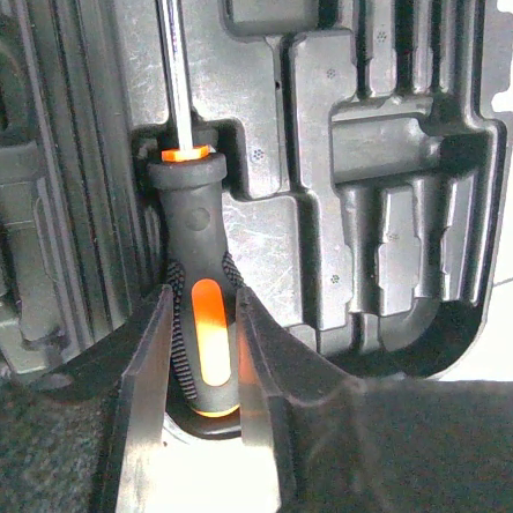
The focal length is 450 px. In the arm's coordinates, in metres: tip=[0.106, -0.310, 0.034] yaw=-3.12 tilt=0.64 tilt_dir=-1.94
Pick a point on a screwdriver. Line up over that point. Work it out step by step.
Screwdriver: pixel (203, 276)
Spot straight below the gripper: (201, 297)
Offset right in the picture ≈ -0.001 m
Offset up in the picture ≈ 0.010 m
Picture right, in the arm's axes = (cos(yaw), sin(yaw)) = (cos(-3.12), sin(-3.12)) = (-1.000, -0.022)
Picture up, in the arm's axes = (-sin(yaw), cos(yaw)) = (0.022, -1.000)
Move = offset right * picture right + offset up * picture up = -0.001 * (-1.000, -0.022) + 0.010 * (0.022, -1.000) = (0.001, -0.010) m
New position = tip + move = (0.106, -0.310) + (0.001, -0.010) = (0.107, -0.320) m
Length of the move = sqrt(0.001^2 + (-0.010)^2) = 0.010 m
Lined up already (within 0.02 m)? 0.010 < 0.02, so yes
